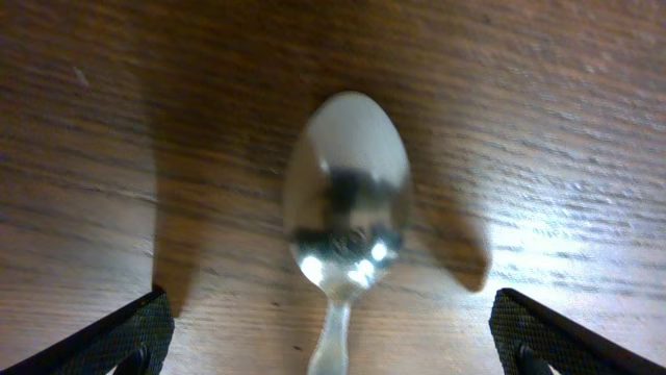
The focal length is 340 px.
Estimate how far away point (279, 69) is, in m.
0.07
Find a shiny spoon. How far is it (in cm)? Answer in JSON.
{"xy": [348, 185], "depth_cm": 7.1}
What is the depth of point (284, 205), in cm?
8.1
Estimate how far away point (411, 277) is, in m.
0.10
